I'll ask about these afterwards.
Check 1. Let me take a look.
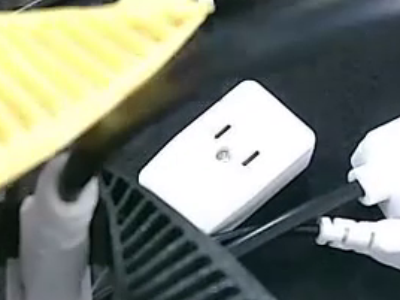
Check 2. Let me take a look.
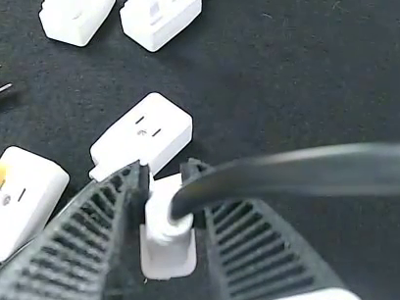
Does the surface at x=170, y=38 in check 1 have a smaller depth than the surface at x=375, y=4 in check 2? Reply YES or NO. YES
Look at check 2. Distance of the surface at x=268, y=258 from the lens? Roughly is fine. 4 inches
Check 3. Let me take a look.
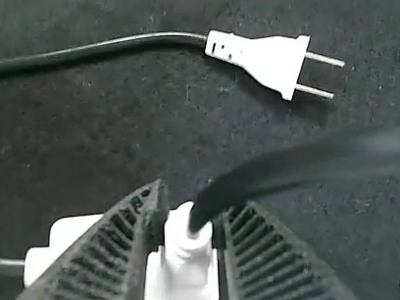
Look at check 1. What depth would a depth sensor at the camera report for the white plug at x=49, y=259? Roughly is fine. 4 inches
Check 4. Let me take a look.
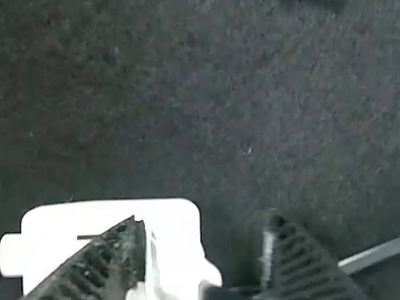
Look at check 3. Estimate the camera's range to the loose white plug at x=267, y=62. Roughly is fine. 6 inches
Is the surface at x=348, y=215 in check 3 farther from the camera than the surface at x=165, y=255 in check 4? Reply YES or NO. YES
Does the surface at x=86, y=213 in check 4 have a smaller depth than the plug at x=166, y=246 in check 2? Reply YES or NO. NO
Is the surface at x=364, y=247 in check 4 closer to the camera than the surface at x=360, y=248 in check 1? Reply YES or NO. YES
